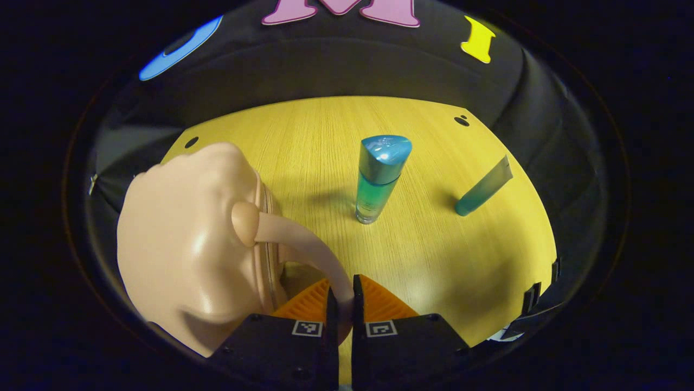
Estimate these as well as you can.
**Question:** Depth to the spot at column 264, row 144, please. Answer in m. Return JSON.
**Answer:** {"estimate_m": 0.328}

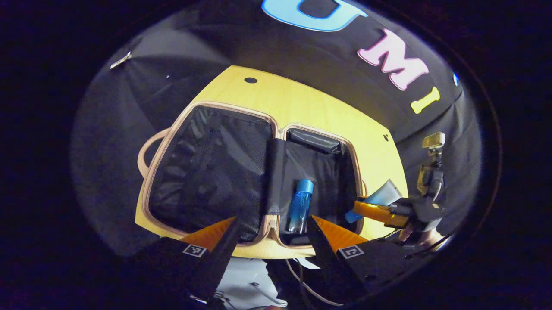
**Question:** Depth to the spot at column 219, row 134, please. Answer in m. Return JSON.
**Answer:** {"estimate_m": 0.296}

